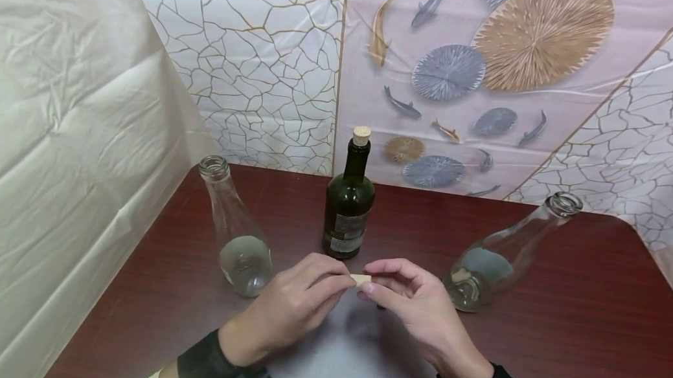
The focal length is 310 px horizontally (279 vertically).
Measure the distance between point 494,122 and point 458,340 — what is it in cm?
37.5

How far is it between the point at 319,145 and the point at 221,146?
0.23m

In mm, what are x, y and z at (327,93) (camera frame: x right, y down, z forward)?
(-15, -184, 539)

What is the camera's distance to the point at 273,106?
0.57 metres

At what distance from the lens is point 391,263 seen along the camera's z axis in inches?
15.79

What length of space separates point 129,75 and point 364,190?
0.40 m

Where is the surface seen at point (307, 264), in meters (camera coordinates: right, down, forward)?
(-0.034, 0.097, 0.365)

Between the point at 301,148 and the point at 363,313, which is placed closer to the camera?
the point at 363,313

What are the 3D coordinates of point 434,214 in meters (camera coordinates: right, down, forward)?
(0.214, 0.062, 0.695)

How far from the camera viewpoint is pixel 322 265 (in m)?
0.36

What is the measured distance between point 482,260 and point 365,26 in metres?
0.41

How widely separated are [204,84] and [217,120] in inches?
3.84

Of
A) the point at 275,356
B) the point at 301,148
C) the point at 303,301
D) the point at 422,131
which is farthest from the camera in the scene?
the point at 301,148

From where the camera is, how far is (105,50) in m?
0.41

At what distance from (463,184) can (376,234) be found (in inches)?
8.96

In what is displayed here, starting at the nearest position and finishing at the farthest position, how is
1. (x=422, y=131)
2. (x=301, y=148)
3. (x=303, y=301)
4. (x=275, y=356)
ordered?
(x=303, y=301)
(x=275, y=356)
(x=422, y=131)
(x=301, y=148)

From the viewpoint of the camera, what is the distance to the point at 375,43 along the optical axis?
441 millimetres

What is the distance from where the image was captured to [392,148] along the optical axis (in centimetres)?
61.3

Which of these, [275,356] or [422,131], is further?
[422,131]

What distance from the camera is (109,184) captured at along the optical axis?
0.47 metres

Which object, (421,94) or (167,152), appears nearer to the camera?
(421,94)

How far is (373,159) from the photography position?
0.67 meters

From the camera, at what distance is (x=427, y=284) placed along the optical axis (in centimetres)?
37.2
